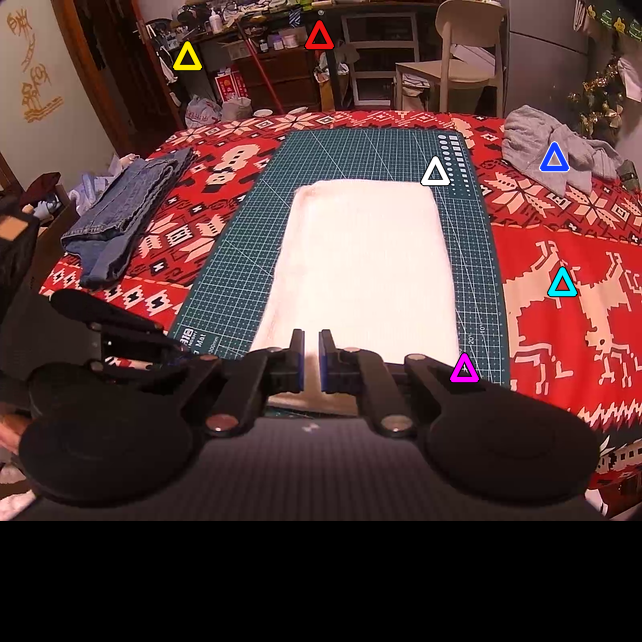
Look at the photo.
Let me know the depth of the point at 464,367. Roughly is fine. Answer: roughly 8 in
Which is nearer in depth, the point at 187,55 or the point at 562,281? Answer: the point at 562,281
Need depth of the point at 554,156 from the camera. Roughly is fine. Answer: roughly 12 in
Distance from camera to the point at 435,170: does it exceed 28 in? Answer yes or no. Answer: no
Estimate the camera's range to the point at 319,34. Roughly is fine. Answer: roughly 55 in
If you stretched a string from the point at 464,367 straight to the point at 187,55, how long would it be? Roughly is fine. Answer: roughly 104 in
